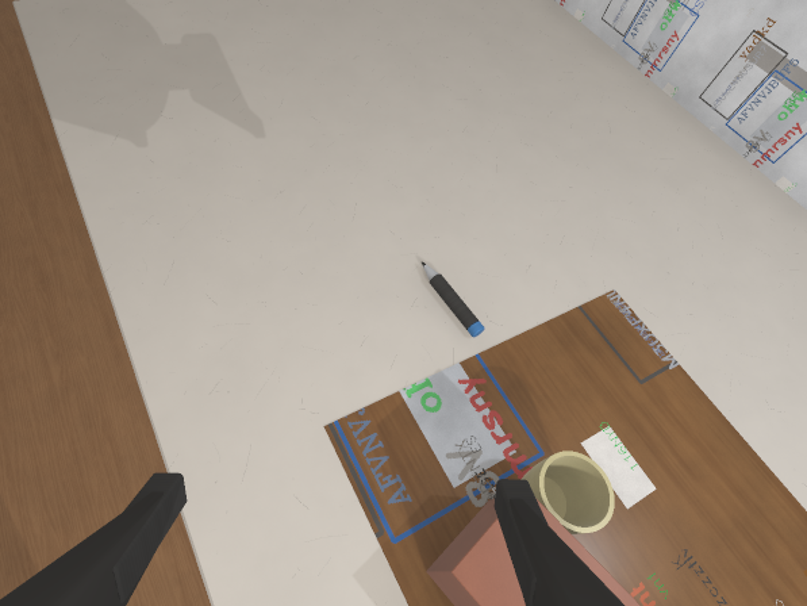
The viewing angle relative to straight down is 33°.
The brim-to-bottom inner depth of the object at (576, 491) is 1.9 inches.
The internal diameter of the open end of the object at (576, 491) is 1.7 inches.
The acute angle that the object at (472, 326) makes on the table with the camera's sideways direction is 55°.
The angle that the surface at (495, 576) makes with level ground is 0°.
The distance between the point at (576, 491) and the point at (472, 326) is 5.7 inches.
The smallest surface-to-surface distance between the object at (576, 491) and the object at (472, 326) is 4.5 inches.
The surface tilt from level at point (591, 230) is 0°.
